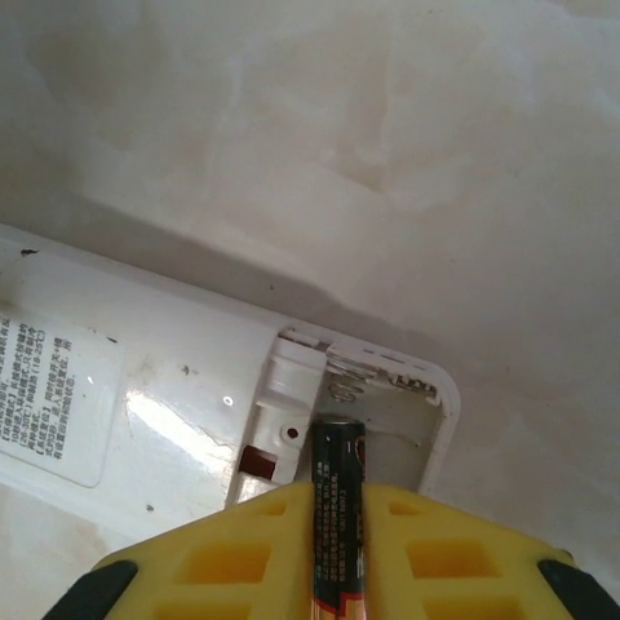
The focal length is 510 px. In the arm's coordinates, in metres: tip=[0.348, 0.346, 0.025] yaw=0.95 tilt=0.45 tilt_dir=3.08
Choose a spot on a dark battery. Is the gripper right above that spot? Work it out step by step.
Dark battery: pixel (339, 465)
Where the gripper would land: (342, 502)
Offset right in the picture ≈ -0.001 m
Offset up in the picture ≈ 0.007 m
Picture right, in the arm's axes = (cos(yaw), sin(yaw)) = (cos(0.95), sin(0.95)) = (0.582, 0.813)
Picture up, in the arm's axes = (-sin(yaw), cos(yaw)) = (-0.813, 0.582)
Move = offset right × picture right + offset up × picture up = -0.001 × (0.582, 0.813) + 0.007 × (-0.813, 0.582) = (-0.006, 0.003) m
New position = tip + move = (0.348, 0.346) + (-0.006, 0.003) = (0.342, 0.349) m
Length of the move = √((-0.006)² + 0.003²) = 0.007 m
Lined up (within 0.02 m)? 0.007 < 0.02, so yes
